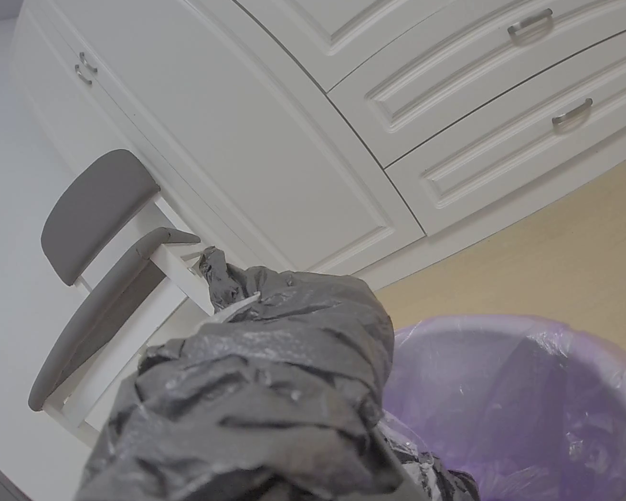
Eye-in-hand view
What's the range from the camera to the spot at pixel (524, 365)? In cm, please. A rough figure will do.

Depth: 10 centimeters.

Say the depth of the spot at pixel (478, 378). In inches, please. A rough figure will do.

I'd say 5 inches.

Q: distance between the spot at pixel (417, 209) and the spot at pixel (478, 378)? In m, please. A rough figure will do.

Somewhere around 0.43 meters.

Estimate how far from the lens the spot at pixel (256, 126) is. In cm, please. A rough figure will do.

Close to 49 centimeters.

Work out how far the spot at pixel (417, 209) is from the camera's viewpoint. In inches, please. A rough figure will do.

Roughly 20 inches from the viewpoint.

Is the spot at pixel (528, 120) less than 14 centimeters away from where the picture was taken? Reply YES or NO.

NO.

